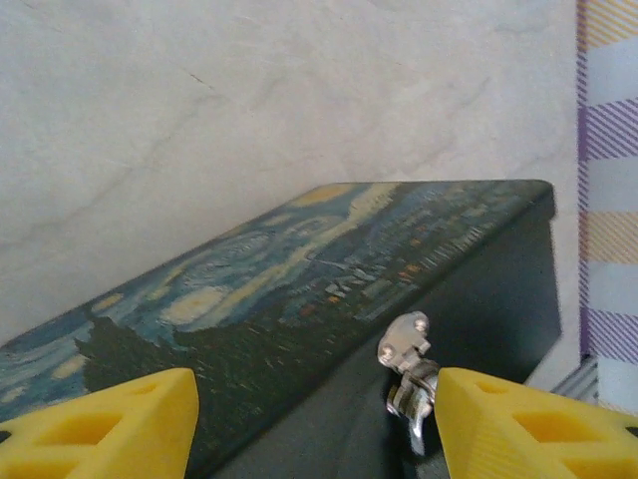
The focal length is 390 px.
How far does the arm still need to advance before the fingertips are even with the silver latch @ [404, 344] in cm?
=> 2.8 centimeters
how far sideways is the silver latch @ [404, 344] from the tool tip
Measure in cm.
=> right: 2.8 centimeters
